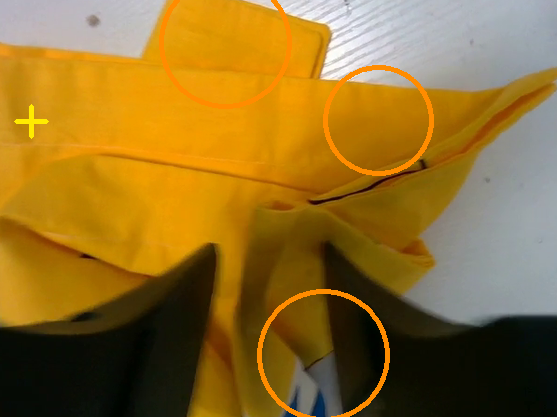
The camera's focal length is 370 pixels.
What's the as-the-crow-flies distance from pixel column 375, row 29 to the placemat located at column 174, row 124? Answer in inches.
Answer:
About 4.2in
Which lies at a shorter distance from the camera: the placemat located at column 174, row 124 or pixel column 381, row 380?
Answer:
Pixel column 381, row 380
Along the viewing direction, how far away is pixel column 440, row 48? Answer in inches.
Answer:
About 6.6in
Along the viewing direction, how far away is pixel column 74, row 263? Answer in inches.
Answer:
About 6.9in
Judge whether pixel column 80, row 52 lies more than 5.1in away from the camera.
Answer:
Yes
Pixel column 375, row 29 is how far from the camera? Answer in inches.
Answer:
About 6.7in
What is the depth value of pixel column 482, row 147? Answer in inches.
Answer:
About 6.7in
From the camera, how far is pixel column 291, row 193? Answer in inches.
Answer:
About 7.2in
